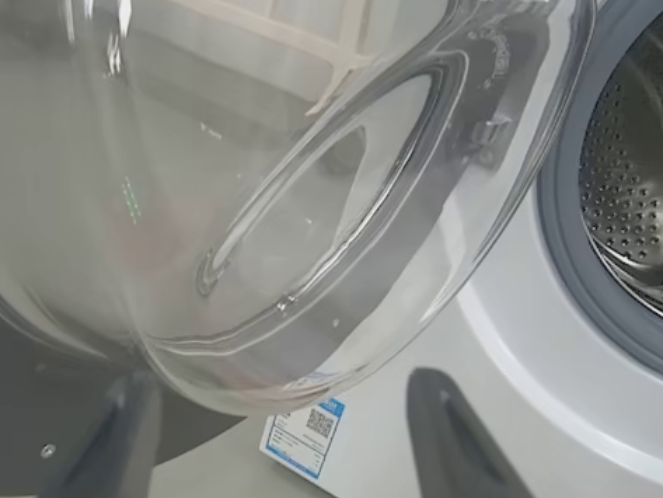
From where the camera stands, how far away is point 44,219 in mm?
237

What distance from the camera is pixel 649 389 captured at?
0.558 m

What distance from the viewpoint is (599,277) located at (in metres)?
0.555

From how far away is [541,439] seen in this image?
1.931 feet

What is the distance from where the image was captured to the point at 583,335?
22.41 inches

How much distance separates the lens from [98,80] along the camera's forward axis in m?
0.224
